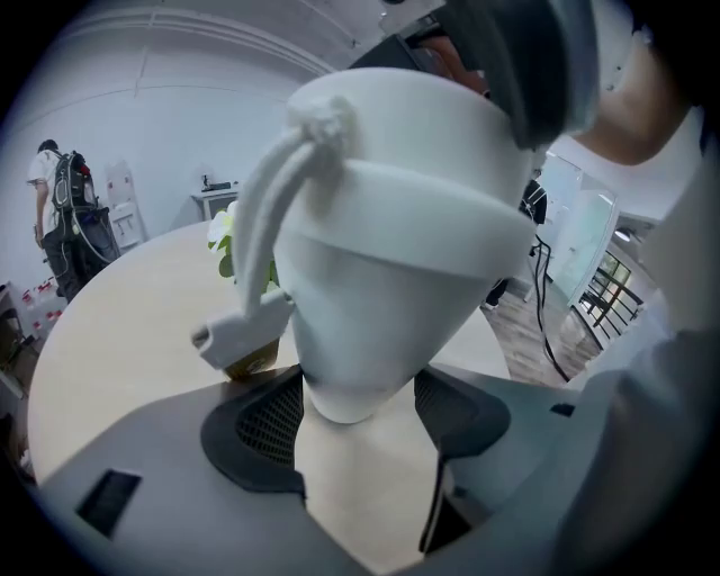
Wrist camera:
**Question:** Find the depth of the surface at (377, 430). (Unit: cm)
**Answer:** Roughly 12.7 cm.

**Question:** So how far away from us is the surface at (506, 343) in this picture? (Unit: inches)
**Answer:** It's 49.4 in away.

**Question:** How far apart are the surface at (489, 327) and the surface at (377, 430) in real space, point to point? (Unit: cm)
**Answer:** Roughly 25.6 cm.

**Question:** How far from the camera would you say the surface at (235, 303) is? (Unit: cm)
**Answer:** 22.6 cm or so.

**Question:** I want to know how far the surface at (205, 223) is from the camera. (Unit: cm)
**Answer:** I'd estimate 50.4 cm.

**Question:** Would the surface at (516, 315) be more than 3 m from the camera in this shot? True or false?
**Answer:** False

